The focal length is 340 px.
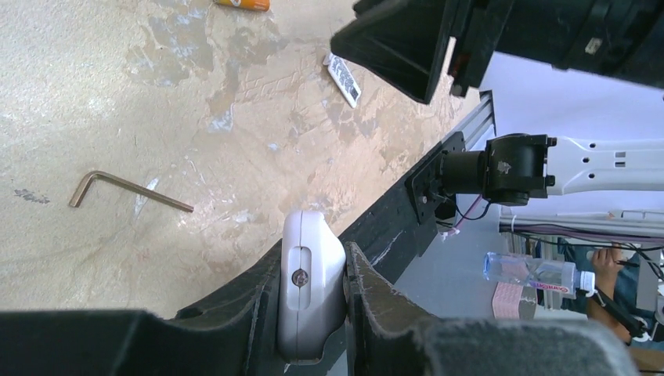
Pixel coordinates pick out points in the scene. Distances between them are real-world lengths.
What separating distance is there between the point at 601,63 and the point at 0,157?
0.927ft

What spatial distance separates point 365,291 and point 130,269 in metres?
0.163

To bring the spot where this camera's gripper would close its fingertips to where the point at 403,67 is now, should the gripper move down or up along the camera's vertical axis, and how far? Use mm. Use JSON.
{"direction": "up", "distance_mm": 102}

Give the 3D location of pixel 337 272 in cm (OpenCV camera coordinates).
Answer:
(0.0, 2.5, 10.6)

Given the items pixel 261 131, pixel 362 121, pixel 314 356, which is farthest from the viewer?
pixel 362 121

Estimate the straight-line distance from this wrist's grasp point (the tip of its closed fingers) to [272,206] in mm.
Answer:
128

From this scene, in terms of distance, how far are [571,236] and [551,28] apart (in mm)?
688

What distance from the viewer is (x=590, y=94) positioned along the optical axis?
0.592m

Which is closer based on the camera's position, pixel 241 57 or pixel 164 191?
pixel 164 191

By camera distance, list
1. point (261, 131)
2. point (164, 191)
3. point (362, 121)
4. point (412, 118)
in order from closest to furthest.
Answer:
point (164, 191), point (261, 131), point (362, 121), point (412, 118)

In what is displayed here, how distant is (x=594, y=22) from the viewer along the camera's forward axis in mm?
148

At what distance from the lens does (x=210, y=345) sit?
47mm

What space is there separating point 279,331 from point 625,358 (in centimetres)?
8.7

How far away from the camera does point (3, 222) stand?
15.1 centimetres

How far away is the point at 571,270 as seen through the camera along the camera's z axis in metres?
0.584

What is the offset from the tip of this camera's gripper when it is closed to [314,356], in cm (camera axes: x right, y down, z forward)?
(0.1, 2.3, -5.2)

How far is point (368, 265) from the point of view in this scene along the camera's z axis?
11.1cm

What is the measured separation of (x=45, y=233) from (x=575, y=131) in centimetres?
77.2

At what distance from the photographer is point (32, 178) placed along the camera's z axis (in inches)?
6.21

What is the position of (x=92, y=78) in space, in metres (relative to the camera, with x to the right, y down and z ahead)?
(-0.129, -0.059, 0.175)

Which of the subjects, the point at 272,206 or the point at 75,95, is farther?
the point at 272,206

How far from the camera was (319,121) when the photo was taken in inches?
12.13

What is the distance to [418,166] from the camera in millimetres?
459

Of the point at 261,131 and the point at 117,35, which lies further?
the point at 261,131

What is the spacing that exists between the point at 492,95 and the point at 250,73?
0.604m

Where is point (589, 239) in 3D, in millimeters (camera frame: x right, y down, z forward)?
(514, 99, 678)

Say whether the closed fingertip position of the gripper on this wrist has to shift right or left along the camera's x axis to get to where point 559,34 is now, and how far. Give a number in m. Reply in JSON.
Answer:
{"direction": "right", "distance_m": 0.113}
